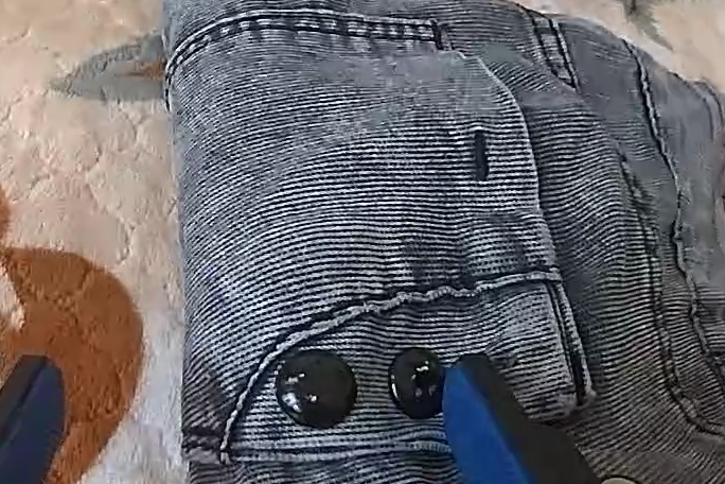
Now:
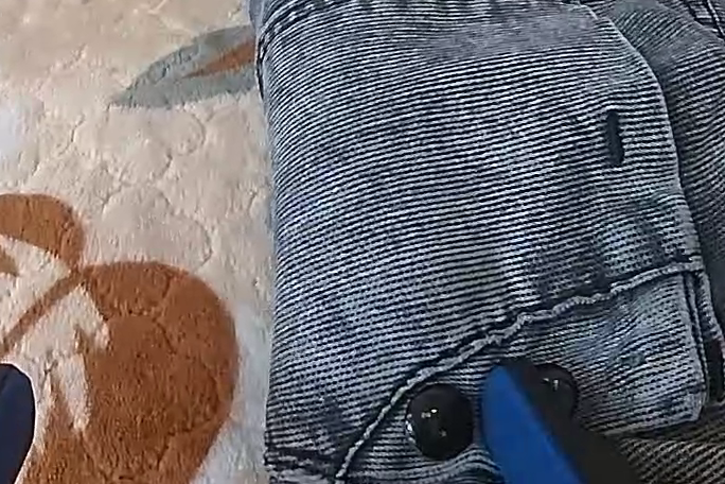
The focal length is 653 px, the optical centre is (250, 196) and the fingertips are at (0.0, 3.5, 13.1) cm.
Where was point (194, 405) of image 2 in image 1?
[98, 397]
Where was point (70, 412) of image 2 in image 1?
out of view
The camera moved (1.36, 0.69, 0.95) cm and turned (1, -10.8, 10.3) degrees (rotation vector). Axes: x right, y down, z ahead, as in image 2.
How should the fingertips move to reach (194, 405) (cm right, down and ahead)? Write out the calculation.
In image 1: (98, 397)
Lens distortion: small
Corrected for the turn = (98, 397) rotated by (-1, 10.8, -10.3) degrees = (261, 418)
Parallax in x = 261 - 194 = 67 px
Pixels from centre = 261 - 250 = 11 px
Depth = (focal length * move right - pixels from centre * move ahead) / parallax = (653 * 1.36 - 11 * 0.95) / 67 = (888.08 - 10.45) / 67 = 877.63 / 67 = 13.1 cm
Right of the camera ≈ -1.2 cm
Down from the camera ≈ 4.4 cm
From the fingertips = (right, down, depth) - fingertips = (-1.2, 4.4, 13.1) - (0.0, 3.5, 13.1) = (-1.2, 0.9, 0.0) cm
Between the fingers? yes
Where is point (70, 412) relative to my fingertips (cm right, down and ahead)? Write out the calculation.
In image 1: out of view, so can't triangulate
Depth by eye ≈ 13.9 cm
Right of the camera ≈ -4.1 cm
Down from the camera ≈ 4.9 cm
From the fingertips = (right, down, depth) - fingertips = (-4.1, 4.9, 13.9) - (0.0, 3.5, 13.1) = (-4.1, 1.4, 0.8) cm
Between the fingers? maybe
